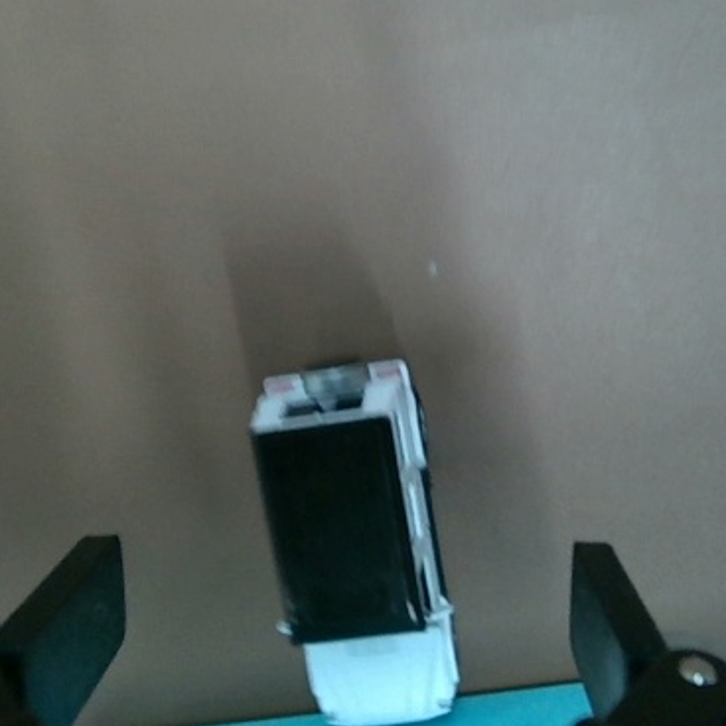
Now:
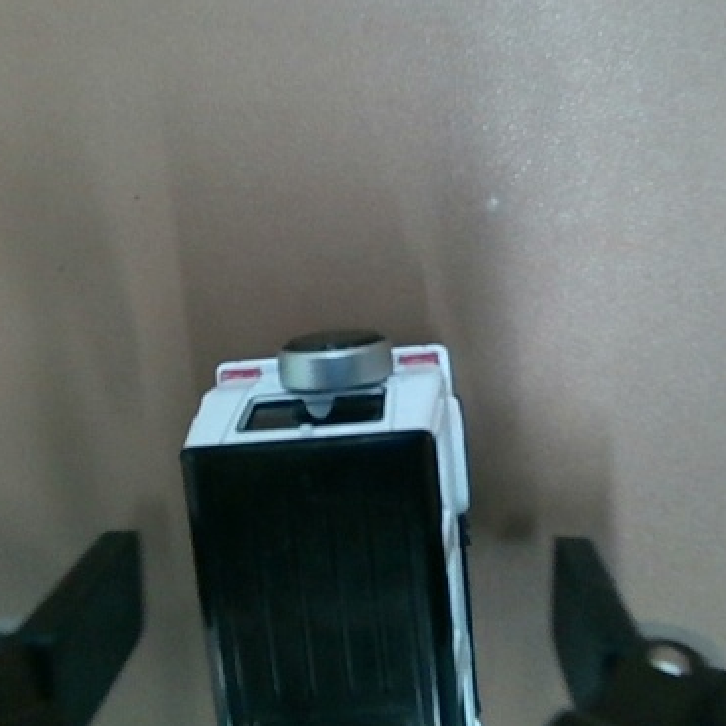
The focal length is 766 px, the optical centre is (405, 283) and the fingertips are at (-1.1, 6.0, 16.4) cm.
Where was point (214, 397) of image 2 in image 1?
[264, 400]
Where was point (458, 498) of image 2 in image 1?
[416, 454]
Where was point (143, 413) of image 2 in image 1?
[216, 396]
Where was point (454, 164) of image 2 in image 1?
[406, 244]
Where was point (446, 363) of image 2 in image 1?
[405, 370]
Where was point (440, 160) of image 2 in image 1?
[397, 242]
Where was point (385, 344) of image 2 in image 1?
[364, 361]
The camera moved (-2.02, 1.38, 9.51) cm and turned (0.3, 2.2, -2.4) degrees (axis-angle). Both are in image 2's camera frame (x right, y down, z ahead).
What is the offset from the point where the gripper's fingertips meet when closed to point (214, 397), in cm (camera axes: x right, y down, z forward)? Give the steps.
Match in image 1: (264, 400)
Lens distortion: small, but there's too little parallax to triangulate reliably
Depth by eye ≈ 14.6 cm
Right of the camera = (x - centre x) × depth / focal length = (214 - 405) × 14.6 / 766 = -3.6 cm
Down from the camera = (y - centre y) × depth / focal length = (397 - 283) × 14.6 / 766 = 2.2 cm
Offset = (right, down, depth) - fingertips = (-3.6, 2.2, 14.6) - (-1.1, 6.0, 16.4) = (-2.5, -3.8, -1.8) cm
Is that point where the fingertips would close? no
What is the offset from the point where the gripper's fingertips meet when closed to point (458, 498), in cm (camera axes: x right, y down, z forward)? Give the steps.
Match in image 1: (416, 454)
Lens distortion: small
Without the rotation = (416, 454) rotated by (-0.3, -2.2, 2.4) degrees = (379, 458)
Disparity in x = 379 - 458 = -79 px
Pixels from centre = 379 - 405 = -26 px
Depth = (focal length × move right - pixels from centre × move ahead) / disparity = (766 × (-2.02) - (-26) × 9.51) / (-79) = (-1547.32 - (-247.26)) / (-79) = -1300.06 / (-79) = 16.5 cm
Right of the camera = (x - centre x) × depth / focal length = (458 - 405) × 16.5 / 766 = 1.1 cm
Down from the camera = (y - centre y) × depth / focal length = (498 - 283) × 16.5 / 766 = 4.6 cm
Offset = (right, down, depth) - fingertips = (1.1, 4.6, 16.5) - (-1.1, 6.0, 16.4) = (2.2, -1.4, 0.1) cm
Is that point where the fingertips would close? maybe
